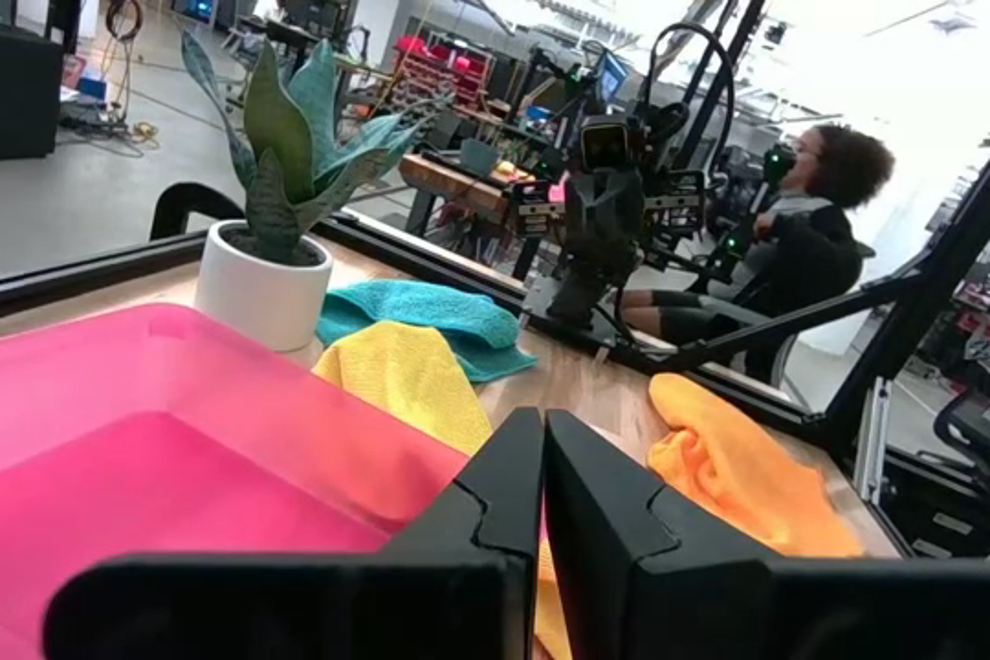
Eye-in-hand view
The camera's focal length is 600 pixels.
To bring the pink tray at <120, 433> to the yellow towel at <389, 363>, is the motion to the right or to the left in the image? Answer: right
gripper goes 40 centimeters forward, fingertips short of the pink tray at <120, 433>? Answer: nope
